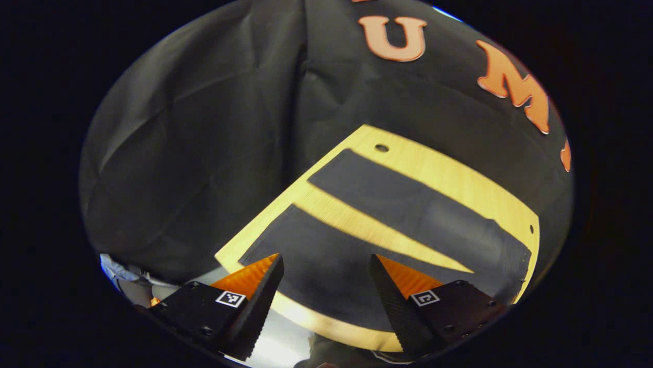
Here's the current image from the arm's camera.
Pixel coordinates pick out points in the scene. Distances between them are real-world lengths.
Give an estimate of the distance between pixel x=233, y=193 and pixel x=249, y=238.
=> 44.0 cm
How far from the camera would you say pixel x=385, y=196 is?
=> 41.9 cm
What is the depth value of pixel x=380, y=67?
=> 45.2 cm
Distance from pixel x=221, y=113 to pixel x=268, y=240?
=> 49.7 cm
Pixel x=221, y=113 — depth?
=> 44.1 cm
